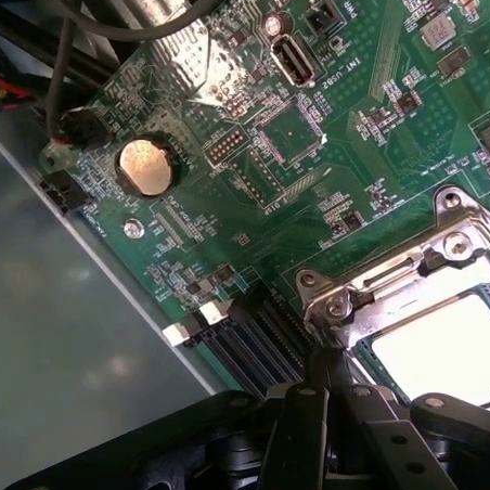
> the coin battery located at x=145, y=167 how wide
I need it in millimeters. Format: JSON
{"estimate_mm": 20}
> distance from camera to the hinge screw located at x=334, y=307, in millimeters? Format: JSON
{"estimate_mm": 151}
> what depth is the coin battery located at x=145, y=167 at
I need it in millimeters. Format: JSON
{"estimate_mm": 147}
> Give the 3D distance separating the cpu cover located at x=409, y=284 and the coin battery located at x=145, y=167. I need it in millimeters. Format: JSON
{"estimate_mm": 97}
